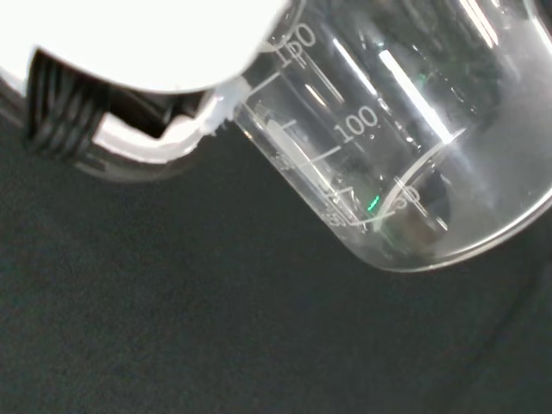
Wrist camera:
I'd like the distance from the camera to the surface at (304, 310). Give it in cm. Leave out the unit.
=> 26.2
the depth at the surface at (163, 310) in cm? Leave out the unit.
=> 23.9
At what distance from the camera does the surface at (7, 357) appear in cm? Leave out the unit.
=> 21.7
